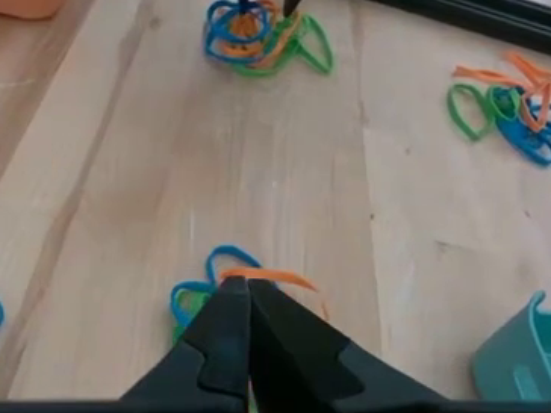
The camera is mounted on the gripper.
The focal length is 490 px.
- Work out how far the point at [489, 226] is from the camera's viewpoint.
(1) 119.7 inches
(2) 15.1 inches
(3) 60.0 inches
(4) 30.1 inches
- (2)
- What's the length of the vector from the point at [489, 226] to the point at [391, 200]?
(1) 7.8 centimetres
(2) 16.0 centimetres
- (1)
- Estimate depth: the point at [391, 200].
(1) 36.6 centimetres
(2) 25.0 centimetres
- (1)
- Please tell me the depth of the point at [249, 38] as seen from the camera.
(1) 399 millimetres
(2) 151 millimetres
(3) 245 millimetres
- (1)
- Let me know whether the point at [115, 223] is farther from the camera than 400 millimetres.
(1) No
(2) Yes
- (1)
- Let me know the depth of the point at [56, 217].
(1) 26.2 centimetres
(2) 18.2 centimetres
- (1)
